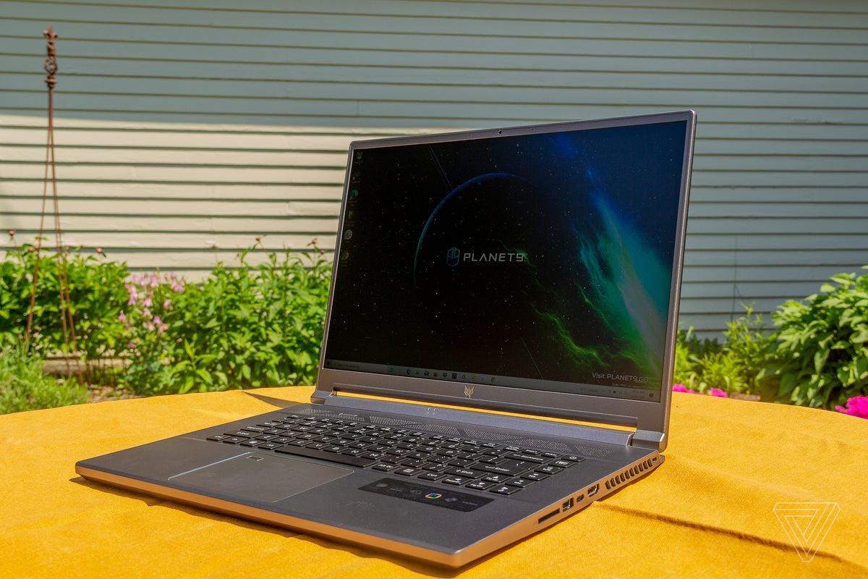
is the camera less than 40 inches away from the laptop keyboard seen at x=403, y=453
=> Yes
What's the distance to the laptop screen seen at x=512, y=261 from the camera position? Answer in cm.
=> 95.5
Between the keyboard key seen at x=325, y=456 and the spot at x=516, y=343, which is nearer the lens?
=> keyboard key seen at x=325, y=456
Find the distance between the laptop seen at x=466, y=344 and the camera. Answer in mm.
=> 972
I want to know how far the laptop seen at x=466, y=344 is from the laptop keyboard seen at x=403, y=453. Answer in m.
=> 0.187
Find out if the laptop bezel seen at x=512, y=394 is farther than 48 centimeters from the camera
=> Yes
